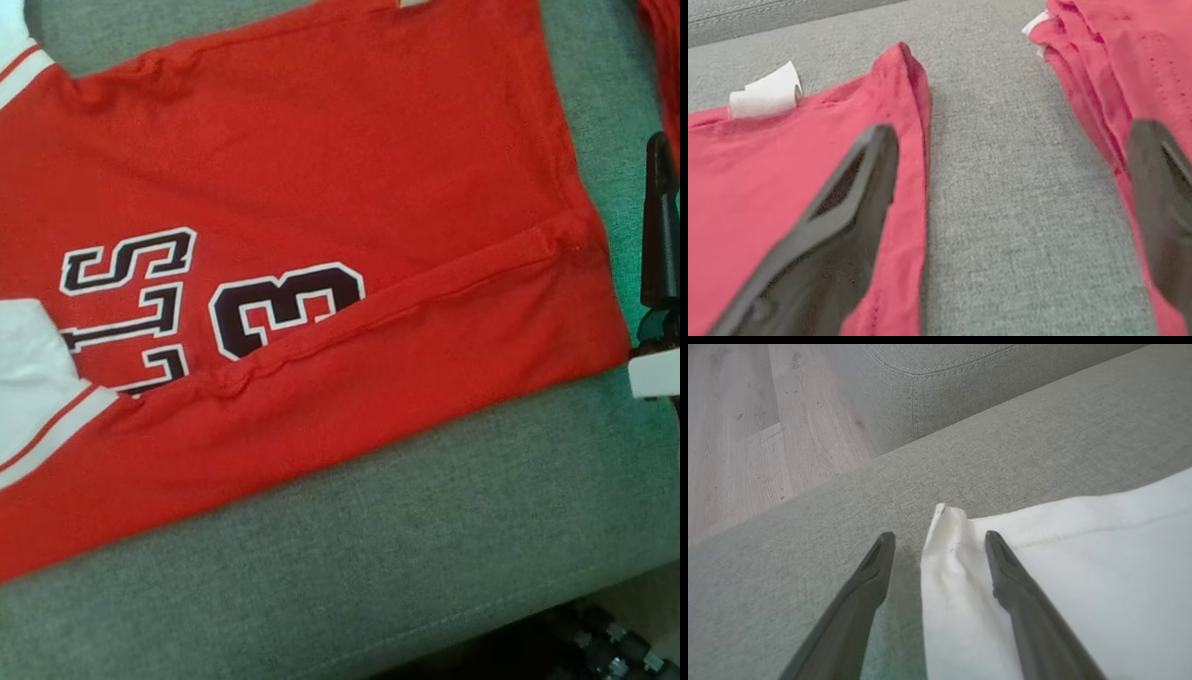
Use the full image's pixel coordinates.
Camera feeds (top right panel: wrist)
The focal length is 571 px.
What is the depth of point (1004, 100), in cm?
22.7
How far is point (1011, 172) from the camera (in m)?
0.192
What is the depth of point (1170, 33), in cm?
17.5
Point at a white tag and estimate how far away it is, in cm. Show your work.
Pixel: (764, 92)
Edges: (732, 117), (800, 79)
Apparent span = sqrt((800 - 732)**2 + (117 - 79)**2) = 78 px
True span ~ 3.0 cm
Distance = focal length * true span / apparent span = 571 * 3.0 / 78 = 22.0 cm
